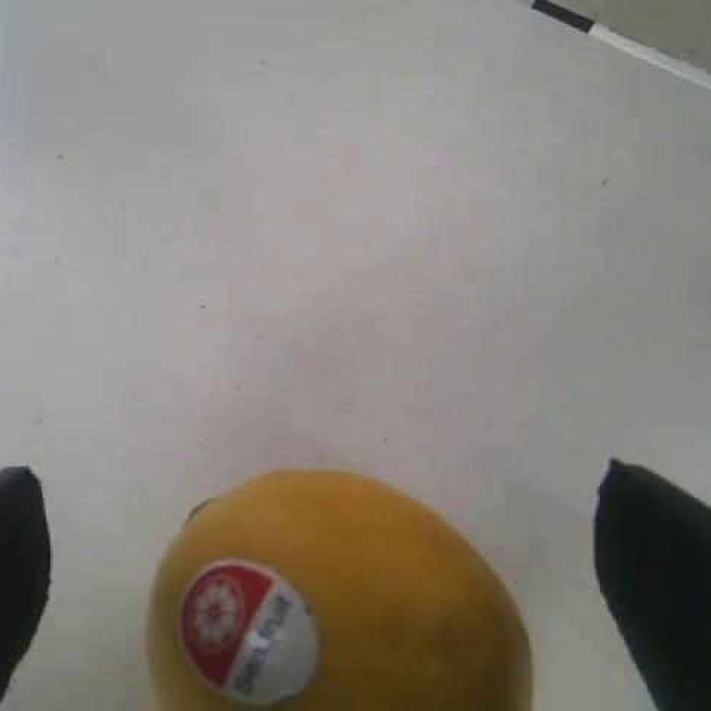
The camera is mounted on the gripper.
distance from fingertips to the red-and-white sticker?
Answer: 24 mm
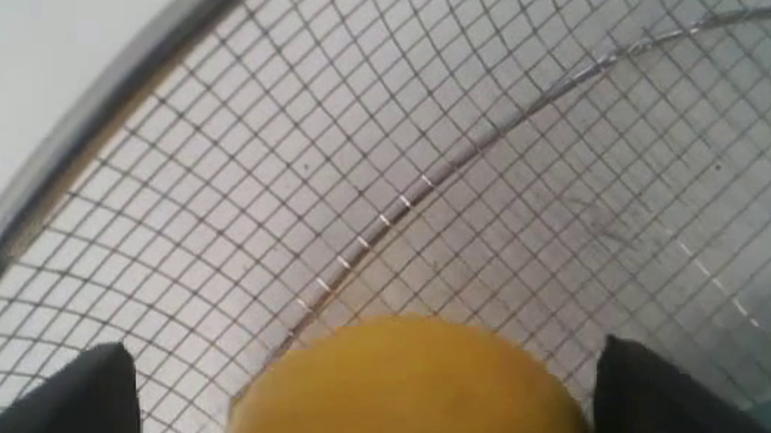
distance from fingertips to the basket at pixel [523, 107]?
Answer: 84 mm
